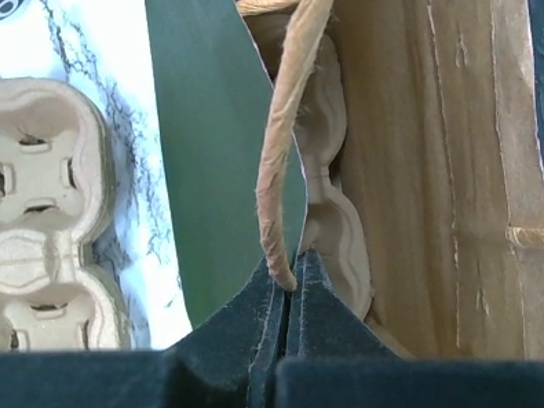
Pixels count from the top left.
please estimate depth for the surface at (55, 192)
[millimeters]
364 mm.
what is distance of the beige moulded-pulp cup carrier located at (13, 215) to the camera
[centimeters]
36.2 cm.
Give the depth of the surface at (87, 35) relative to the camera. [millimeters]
393 mm.
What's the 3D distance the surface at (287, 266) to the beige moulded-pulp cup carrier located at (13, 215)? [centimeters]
30.5 cm.
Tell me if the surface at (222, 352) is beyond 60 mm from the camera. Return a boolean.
True
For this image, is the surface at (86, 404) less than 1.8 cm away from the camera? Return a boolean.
False
